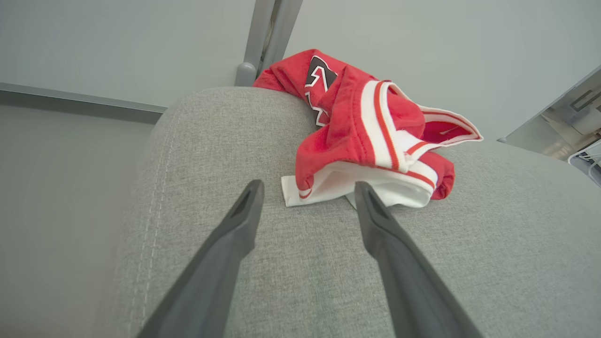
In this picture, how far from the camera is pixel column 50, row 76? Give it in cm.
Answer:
42.9 cm.
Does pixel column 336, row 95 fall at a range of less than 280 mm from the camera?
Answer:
Yes.
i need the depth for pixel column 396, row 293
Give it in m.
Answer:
0.065 m.
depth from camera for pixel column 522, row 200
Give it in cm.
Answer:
27.1 cm.
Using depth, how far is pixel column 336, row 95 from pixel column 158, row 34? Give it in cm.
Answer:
44.0 cm.
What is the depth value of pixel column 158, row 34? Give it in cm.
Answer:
41.5 cm.
